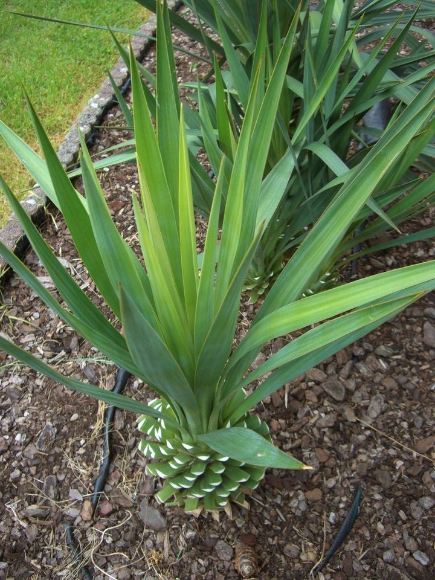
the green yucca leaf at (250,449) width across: 0.04 m
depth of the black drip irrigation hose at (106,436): 1.47 m
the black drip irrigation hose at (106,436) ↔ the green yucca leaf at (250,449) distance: 0.56 m
